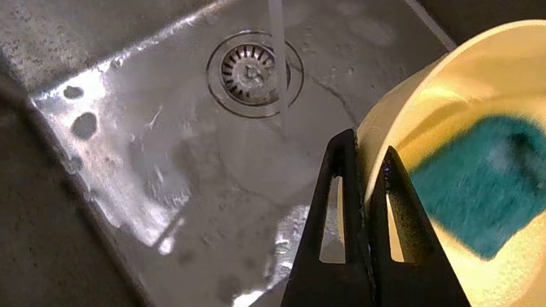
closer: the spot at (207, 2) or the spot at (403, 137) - The spot at (403, 137)
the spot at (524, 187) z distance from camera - 139 mm
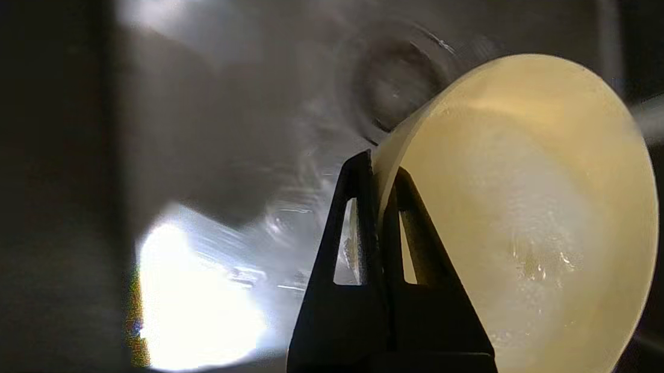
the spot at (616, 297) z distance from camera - 147 mm
